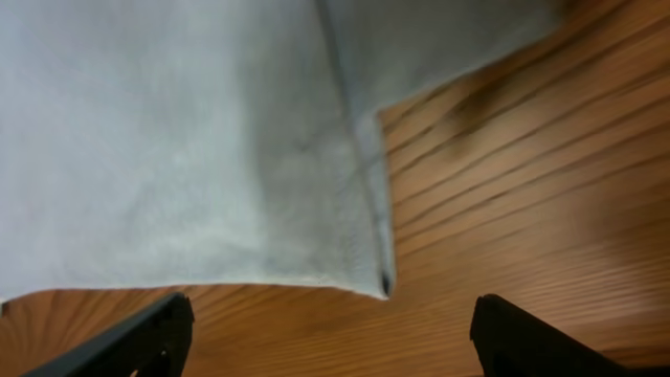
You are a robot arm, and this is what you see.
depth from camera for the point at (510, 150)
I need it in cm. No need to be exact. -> About 11cm
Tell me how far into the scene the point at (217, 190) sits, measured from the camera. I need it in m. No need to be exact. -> About 0.15m
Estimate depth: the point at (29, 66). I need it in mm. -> About 124mm
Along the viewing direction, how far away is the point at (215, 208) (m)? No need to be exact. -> About 0.15m
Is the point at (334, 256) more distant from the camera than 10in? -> Nope
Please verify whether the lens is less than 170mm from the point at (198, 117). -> Yep
